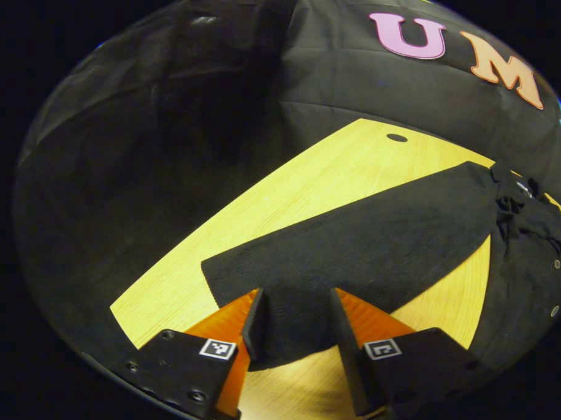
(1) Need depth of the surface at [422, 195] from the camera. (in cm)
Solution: 18.8
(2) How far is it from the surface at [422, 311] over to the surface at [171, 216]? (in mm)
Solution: 566
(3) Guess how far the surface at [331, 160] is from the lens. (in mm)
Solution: 275
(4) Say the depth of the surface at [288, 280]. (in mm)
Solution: 137
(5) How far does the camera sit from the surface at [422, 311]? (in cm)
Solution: 9.5
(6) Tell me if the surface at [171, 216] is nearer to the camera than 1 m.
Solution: Yes.
